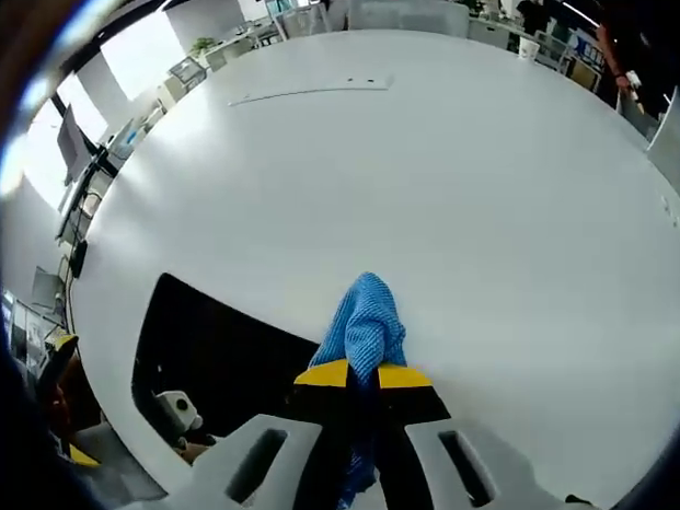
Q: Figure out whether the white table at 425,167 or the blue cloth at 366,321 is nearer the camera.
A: blue cloth
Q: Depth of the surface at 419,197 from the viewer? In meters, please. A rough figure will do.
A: 0.17
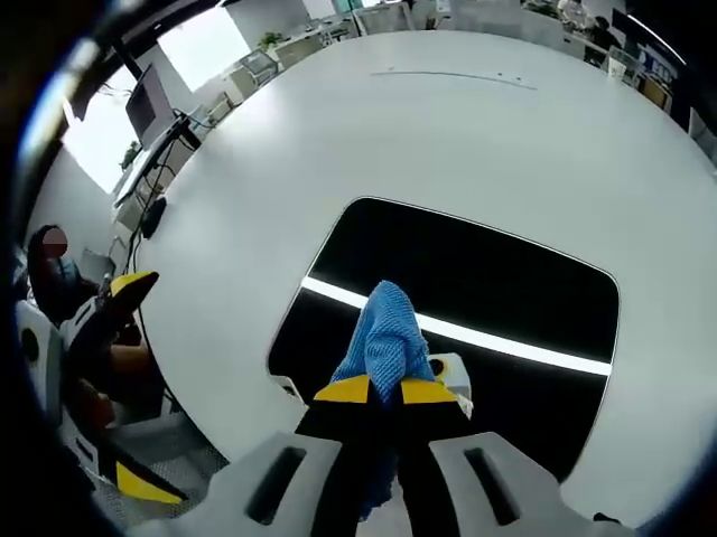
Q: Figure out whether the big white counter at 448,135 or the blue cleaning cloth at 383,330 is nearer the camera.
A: blue cleaning cloth
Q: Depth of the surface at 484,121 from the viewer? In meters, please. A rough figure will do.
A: 0.21
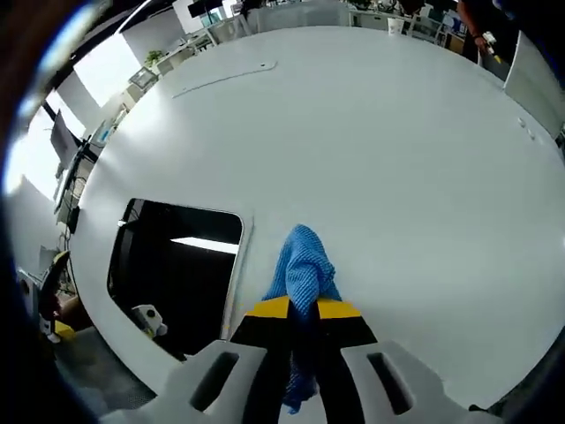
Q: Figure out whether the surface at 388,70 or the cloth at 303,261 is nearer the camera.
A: cloth at 303,261
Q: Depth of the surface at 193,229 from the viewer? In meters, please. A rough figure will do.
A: 0.16
